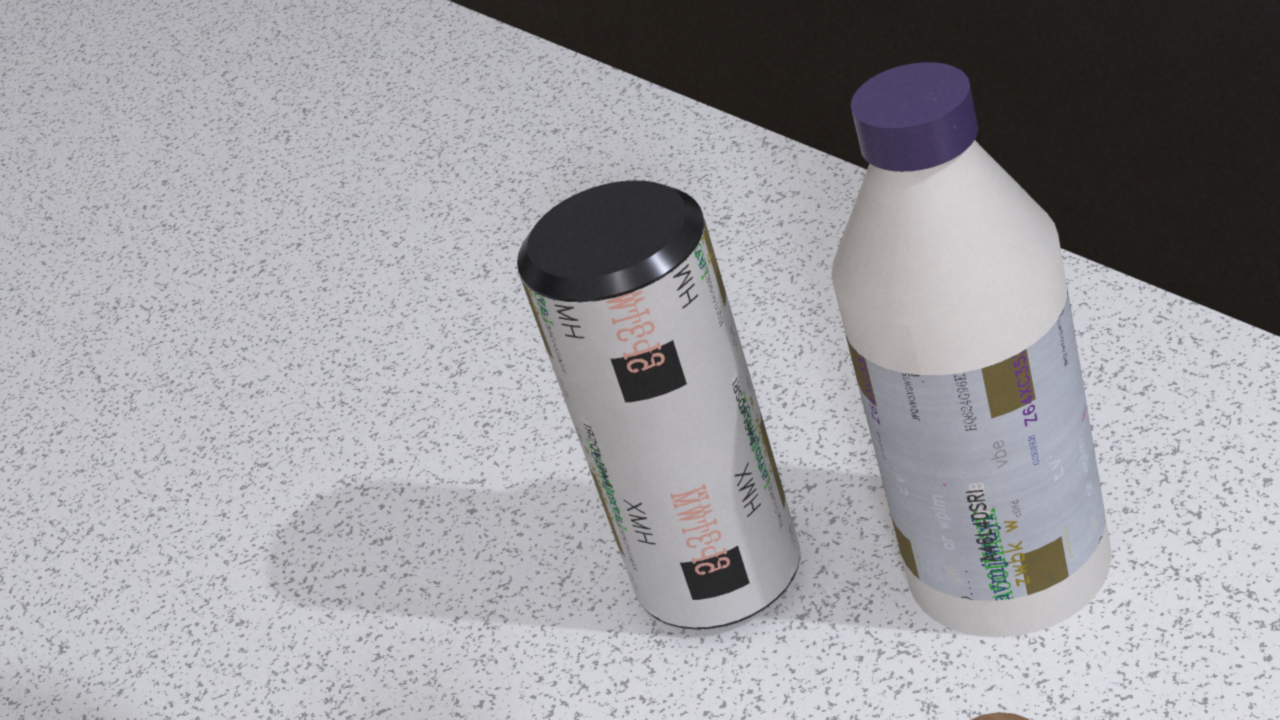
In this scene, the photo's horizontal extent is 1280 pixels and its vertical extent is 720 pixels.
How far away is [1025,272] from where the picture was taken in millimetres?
525

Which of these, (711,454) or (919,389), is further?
(711,454)

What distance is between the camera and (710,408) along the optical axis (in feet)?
1.883

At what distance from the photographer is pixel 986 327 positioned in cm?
52.5

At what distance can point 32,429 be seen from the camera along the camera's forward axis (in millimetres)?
807

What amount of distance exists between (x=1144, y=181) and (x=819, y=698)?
0.338m

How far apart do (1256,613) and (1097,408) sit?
0.103m

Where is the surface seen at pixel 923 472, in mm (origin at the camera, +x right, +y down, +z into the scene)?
(77, 31, 560)

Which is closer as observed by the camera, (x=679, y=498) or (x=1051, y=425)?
(x=1051, y=425)

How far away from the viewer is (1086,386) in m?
0.666

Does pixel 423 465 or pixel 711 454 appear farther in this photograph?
pixel 423 465

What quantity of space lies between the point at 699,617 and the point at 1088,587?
4.49 inches

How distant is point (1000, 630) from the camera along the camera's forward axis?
589 millimetres

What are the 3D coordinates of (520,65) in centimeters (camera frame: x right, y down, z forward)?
(-5.4, -13.4, 94.0)

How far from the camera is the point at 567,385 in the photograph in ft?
1.888

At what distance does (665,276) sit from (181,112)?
0.509m

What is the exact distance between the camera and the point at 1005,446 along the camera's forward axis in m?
0.548

